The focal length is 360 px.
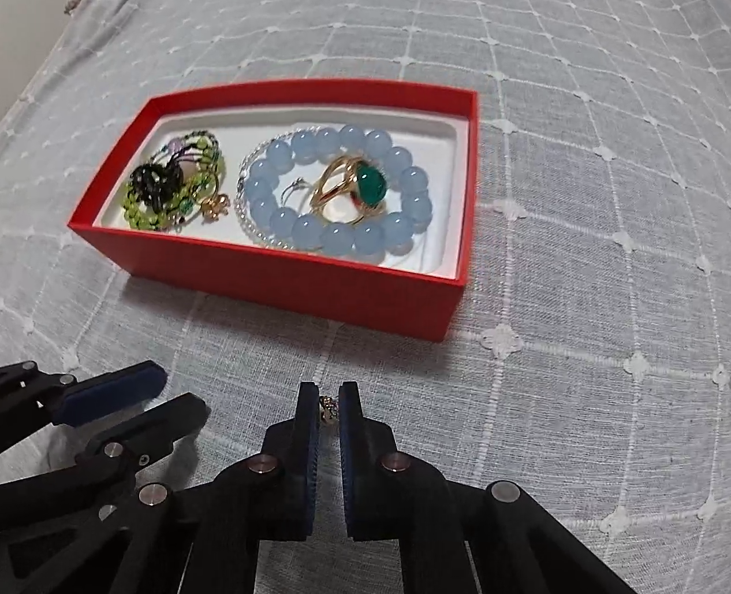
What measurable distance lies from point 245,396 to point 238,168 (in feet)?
0.335

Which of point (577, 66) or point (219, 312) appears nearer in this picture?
point (219, 312)

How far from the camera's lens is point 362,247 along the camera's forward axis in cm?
12.4

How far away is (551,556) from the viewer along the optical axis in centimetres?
4.8

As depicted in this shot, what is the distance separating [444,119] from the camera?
0.454 ft

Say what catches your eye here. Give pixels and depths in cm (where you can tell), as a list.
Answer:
- blue bead bracelet (340, 189)
- black hair clip (156, 183): 14.0 cm
- green stone (370, 183): 12.1 cm
- green bead bracelet (138, 213)
- red box (282, 282): 12.5 cm

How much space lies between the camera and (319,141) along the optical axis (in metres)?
0.143

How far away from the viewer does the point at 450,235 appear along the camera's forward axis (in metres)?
0.118

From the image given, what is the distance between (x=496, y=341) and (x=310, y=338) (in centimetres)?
7.9

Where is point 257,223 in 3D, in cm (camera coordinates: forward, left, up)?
(13.2, 4.2, 2.9)

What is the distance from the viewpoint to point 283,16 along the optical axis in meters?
0.310

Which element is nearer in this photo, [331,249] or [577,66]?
[331,249]

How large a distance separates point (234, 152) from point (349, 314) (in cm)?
9.5

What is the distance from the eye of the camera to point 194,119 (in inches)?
6.36

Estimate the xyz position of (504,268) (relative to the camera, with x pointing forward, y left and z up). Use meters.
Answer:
(0.154, -0.064, 0.013)

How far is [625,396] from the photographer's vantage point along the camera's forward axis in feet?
0.401

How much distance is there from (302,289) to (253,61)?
26.1 cm

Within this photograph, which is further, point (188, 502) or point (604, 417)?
point (604, 417)
